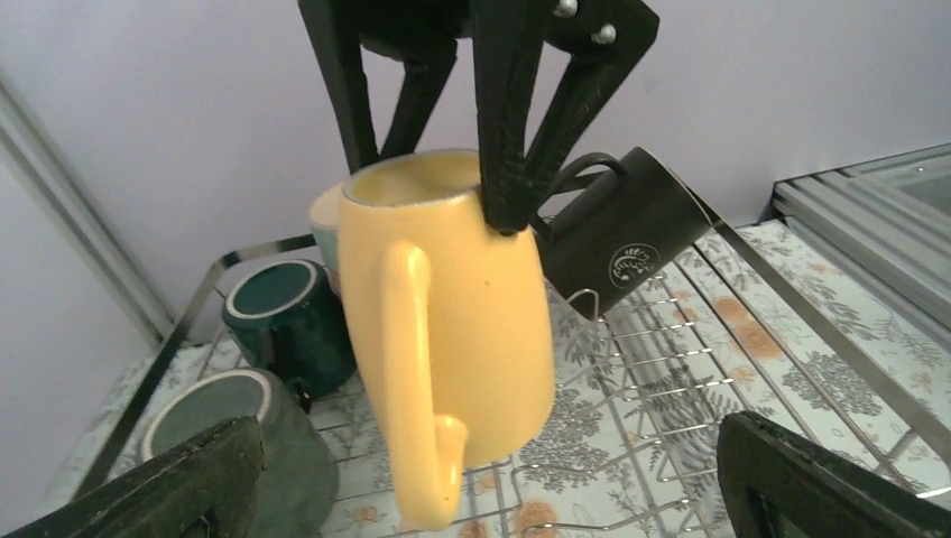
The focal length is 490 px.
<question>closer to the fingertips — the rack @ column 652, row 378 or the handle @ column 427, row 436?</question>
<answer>handle</answer>
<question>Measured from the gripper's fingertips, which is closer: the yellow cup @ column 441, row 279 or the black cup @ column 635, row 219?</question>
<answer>yellow cup</answer>
